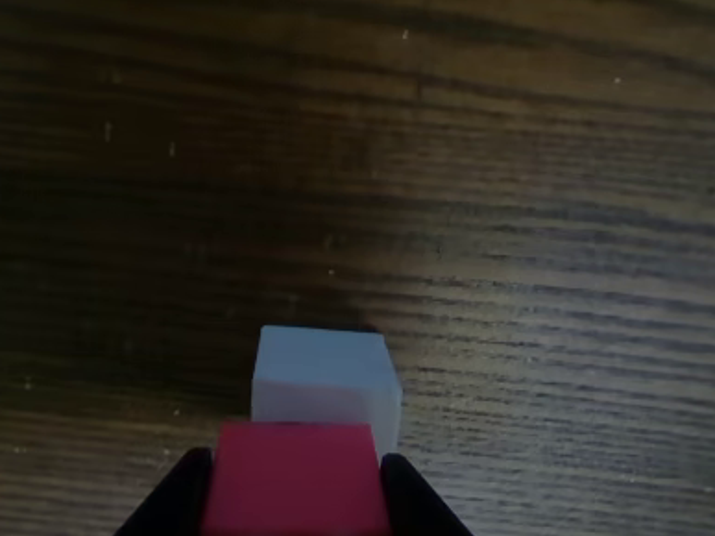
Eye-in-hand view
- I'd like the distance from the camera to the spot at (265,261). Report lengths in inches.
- Close to 4.8 inches.
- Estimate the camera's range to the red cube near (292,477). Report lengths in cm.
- I'd say 8.5 centimeters.
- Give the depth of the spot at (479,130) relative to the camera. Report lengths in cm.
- 12.0 centimeters.
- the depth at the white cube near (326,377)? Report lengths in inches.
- That's 4.1 inches.
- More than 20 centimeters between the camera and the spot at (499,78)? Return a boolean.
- false
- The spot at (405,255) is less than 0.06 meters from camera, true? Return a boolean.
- false
